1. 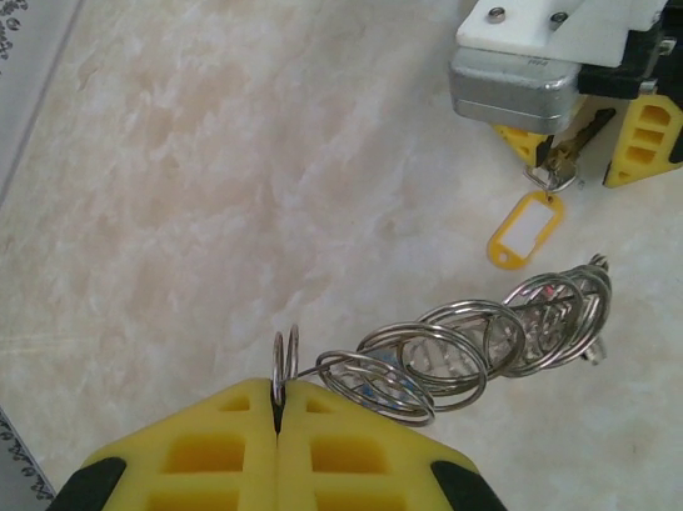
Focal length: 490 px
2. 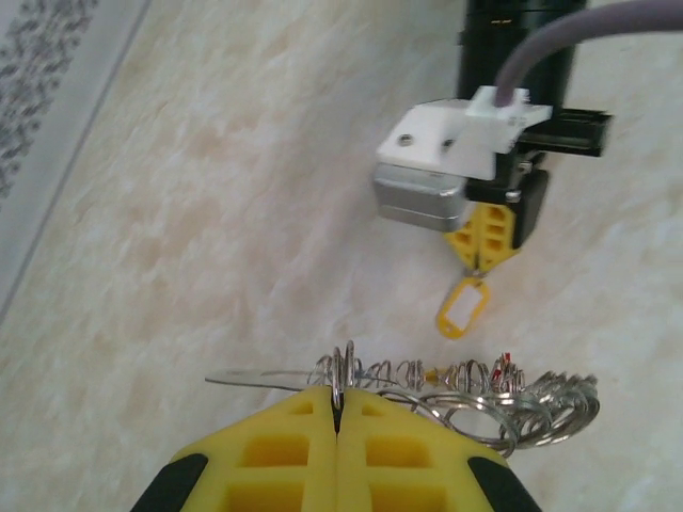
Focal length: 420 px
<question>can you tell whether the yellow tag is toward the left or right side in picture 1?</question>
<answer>Right.</answer>
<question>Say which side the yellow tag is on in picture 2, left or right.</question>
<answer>Right.</answer>
